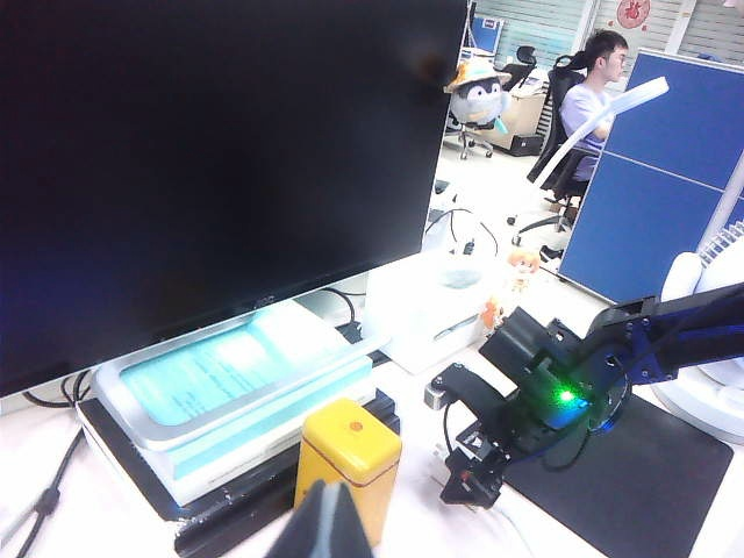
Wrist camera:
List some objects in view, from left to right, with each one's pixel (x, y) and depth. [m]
1. black monitor: [169, 169], 0.412 m
2. white box: [202, 412], 0.522 m
3. yellow box: [343, 441], 0.467 m
4. white box: [430, 305], 0.731 m
5. penguin plush toy: [478, 97], 0.587 m
6. blue partition panel: [486, 31], 5.308 m
7. black office chair: [520, 72], 4.848 m
8. black office chair: [563, 76], 2.923 m
9. blue partition panel: [627, 236], 2.602 m
10. black mouse pad: [645, 487], 0.654 m
11. white desk lamp: [652, 88], 0.607 m
12. blue partition panel: [695, 129], 2.289 m

